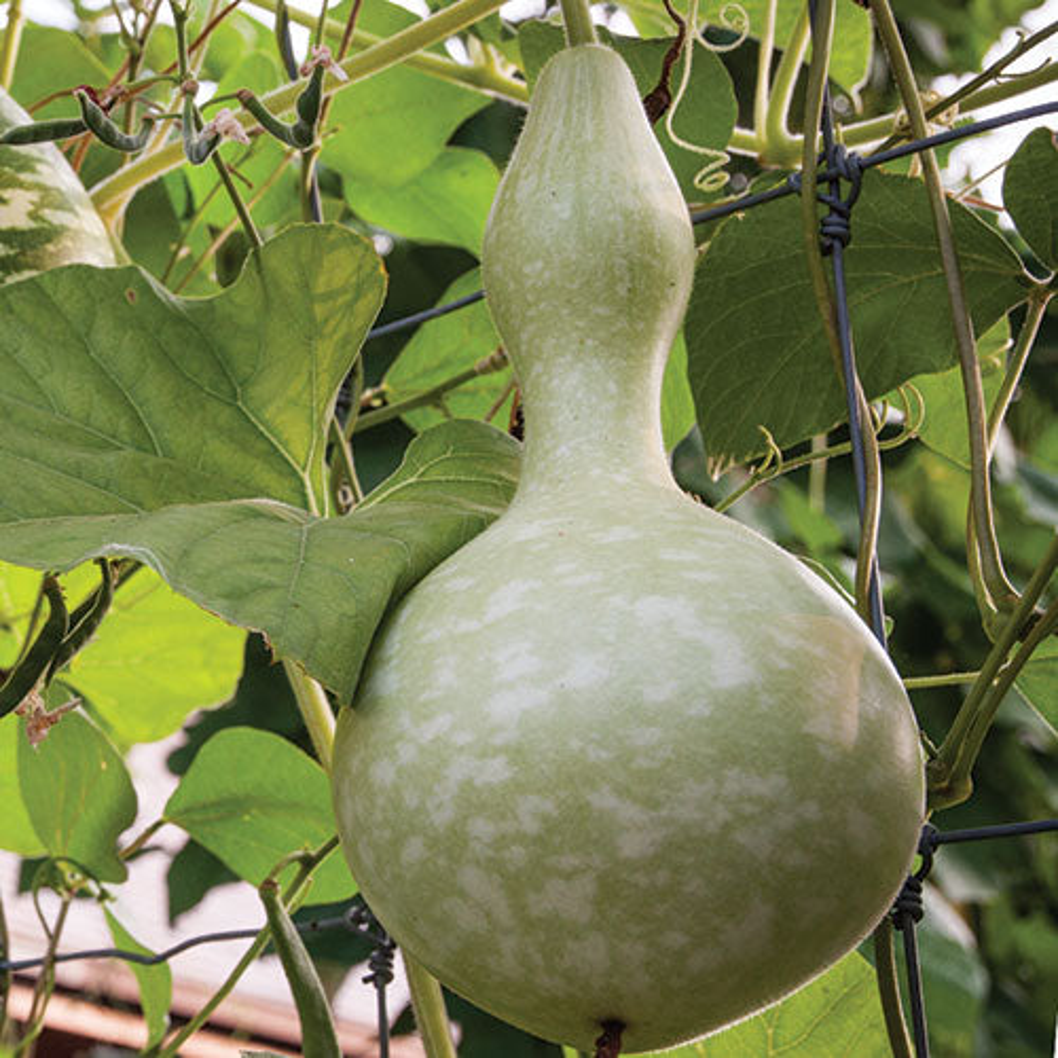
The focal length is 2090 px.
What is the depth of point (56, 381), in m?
0.680
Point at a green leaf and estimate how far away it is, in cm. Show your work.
Location: (788, 331)
Opposite edges: (690, 381), (995, 233)
Size in pixels = √((995 - 690)² + (381 - 233)²) = 339 px
Actual size ≈ 13.2 cm
Distance from the camera = focal length · actual size / size in pixels = 2090 · 13.2 / 339 = 81.4 cm
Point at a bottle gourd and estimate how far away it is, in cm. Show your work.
Location: (614, 663)
Opposite edges: (572, 53), (648, 1044)
Size in pixels = √((648 - 572)² + (1044 - 53)²) = 994 px
Actual size ≈ 26.9 cm
Distance from the camera = focal length · actual size / size in pixels = 2090 · 26.9 / 994 = 56.6 cm
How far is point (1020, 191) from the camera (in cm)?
77.3
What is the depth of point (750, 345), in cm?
82.0
